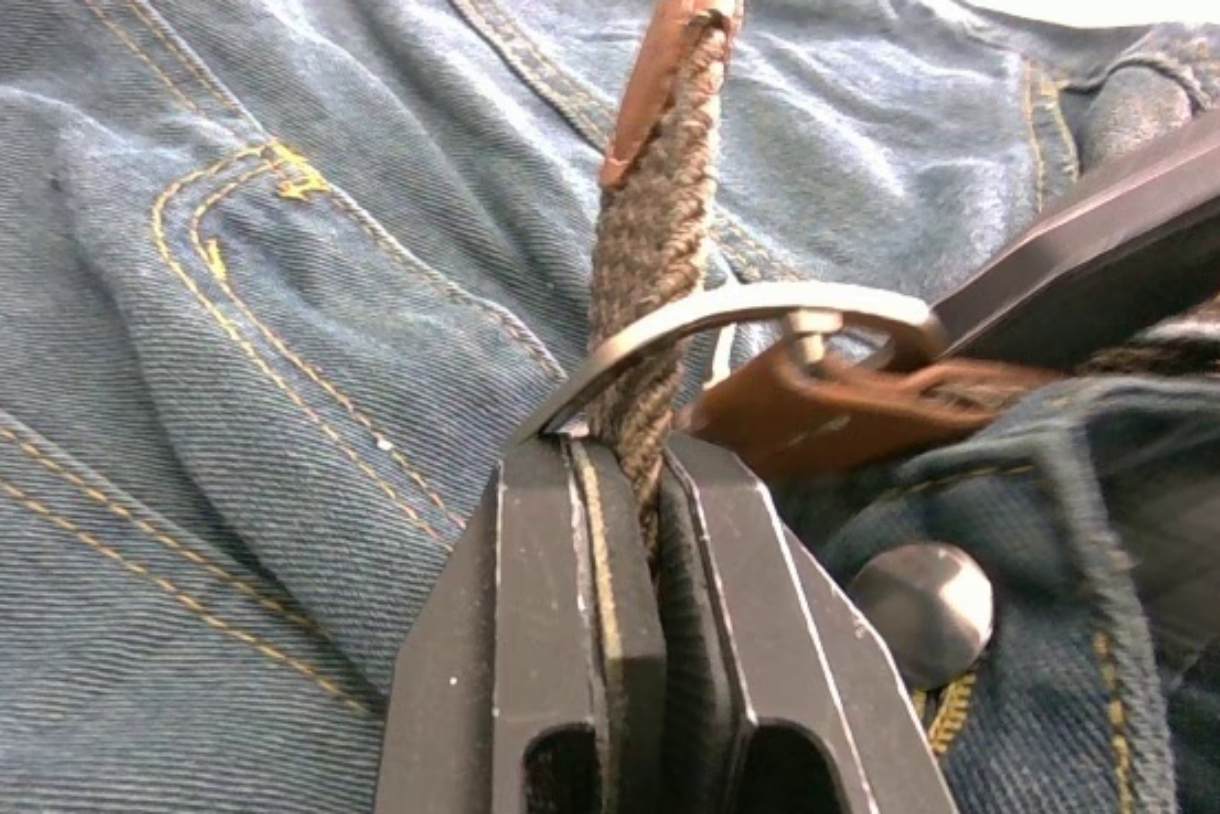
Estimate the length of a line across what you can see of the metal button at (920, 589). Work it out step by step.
True size ≈ 1.5 cm
Endpoints: (892, 547), (971, 667)
Size in pixels = √((971 - 892)² + (667 - 547)²) = 144 px
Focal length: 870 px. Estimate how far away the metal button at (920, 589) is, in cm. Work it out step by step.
Distance = focal length · true size / size in pixels = 870 · 1.5 / 144 = 9.1 cm
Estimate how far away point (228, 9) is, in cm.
19.7
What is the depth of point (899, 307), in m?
0.095
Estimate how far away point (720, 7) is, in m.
0.080
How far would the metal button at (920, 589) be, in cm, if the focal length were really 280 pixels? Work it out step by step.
Distance = focal length · true size / size in pixels = 280 · 1.5 / 144 = 2.9 cm
